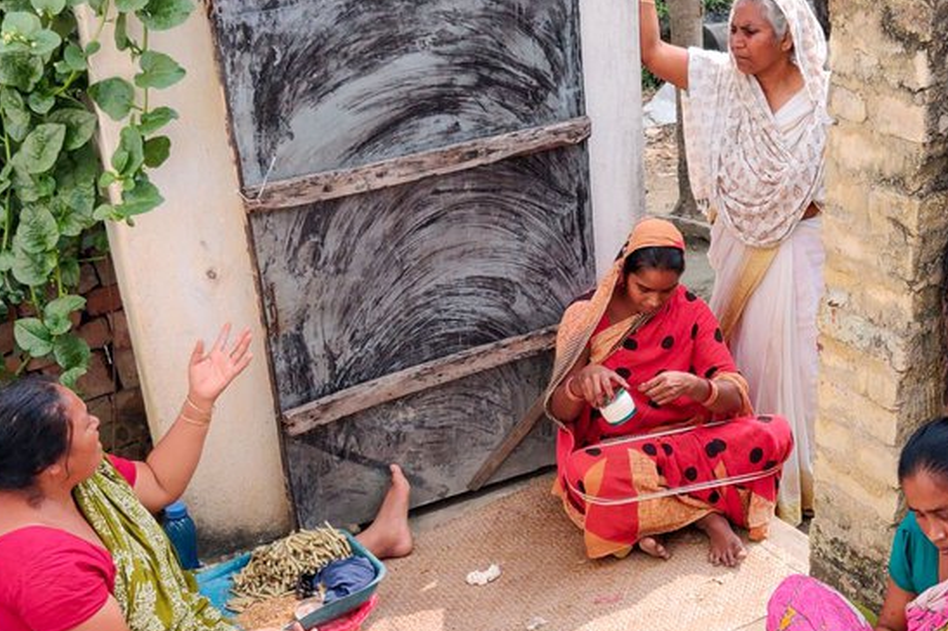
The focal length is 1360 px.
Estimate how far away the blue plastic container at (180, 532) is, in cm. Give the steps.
Opposite edges: (170, 505), (198, 568)
True span ≈ 24.0 cm
Span in the image = √((198 − 170)² + (568 − 505)²) = 69 px
Distance = focal length × true span ÷ span in the image = 1360 × 24.0 ÷ 69 = 473.0 cm
